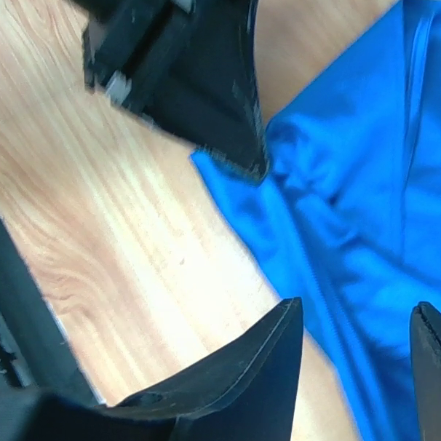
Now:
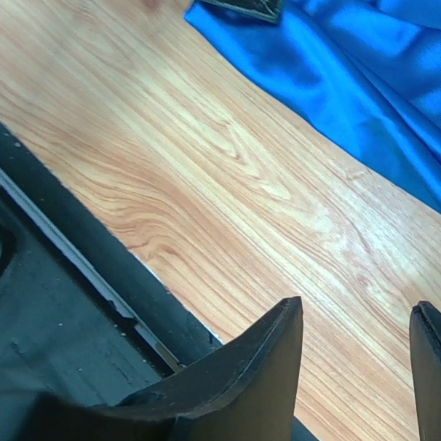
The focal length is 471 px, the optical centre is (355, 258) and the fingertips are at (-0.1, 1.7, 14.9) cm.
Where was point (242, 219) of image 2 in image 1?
[166, 312]
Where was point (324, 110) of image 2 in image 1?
[272, 260]
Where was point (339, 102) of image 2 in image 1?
[285, 260]
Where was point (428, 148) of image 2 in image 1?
[338, 323]
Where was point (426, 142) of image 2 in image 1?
[337, 318]
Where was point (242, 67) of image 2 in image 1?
[222, 206]
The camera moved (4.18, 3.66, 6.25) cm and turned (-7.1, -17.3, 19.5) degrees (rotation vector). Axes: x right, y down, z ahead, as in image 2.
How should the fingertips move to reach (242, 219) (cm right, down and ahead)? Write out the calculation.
In image 1: (166, 312)
Lens distortion: small
Without the rotation = (166, 312) rotated by (7.1, 17.3, -19.5) degrees = (333, 285)
Disparity in x = 333 - 242 = 91 px
Pixels from centre = 333 - 355 = -22 px
Depth = (focal length * move right - pixels from centre * move ahead) / disparity = (471 * 4.18 - (-22) * 6.25) / 91 = (1968.78 - (-137.5)) / 91 = 2106.28 / 91 = 23.1 cm
Right of the camera = (x - centre x) * depth / focal length = (242 - 355) * 23.1 / 471 = -5.5 cm
Down from the camera = (y - centre y) * depth / focal length = (219 - 258) * 23.1 / 471 = -1.9 cm
From the fingertips = (right, down, depth) - fingertips = (-5.5, -1.9, 23.1) - (-0.1, 1.7, 14.9) = (-5.4, -3.6, 8.2) cm
Would closing now pinch that exact spot? no
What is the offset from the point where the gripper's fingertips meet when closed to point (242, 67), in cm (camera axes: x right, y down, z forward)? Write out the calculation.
In image 1: (222, 206)
Lens distortion: small
Without the rotation = (222, 206) rotated by (7.1, 17.3, -19.5) degrees = (345, 173)
Disparity in y = 173 - 67 = 106 px
Pixels from centre = 173 - 258 = -85 px
Depth = (focal length * move down - pixels from centre * move ahead) / disparity = (471 * 3.66 - (-85) * 6.25) / 106 = (1723.86 - (-531.25)) / 106 = 2255.11 / 106 = 21.3 cm
Right of the camera = (x - centre x) * depth / focal length = (242 - 355) * 21.3 / 471 = -5.1 cm
Down from the camera = (y - centre y) * depth / focal length = (67 - 258) * 21.3 / 471 = -8.6 cm
From the fingertips = (right, down, depth) - fingertips = (-5.1, -8.6, 21.3) - (-0.1, 1.7, 14.9) = (-5.0, -10.3, 6.4) cm
Would closing now pinch that exact spot? no
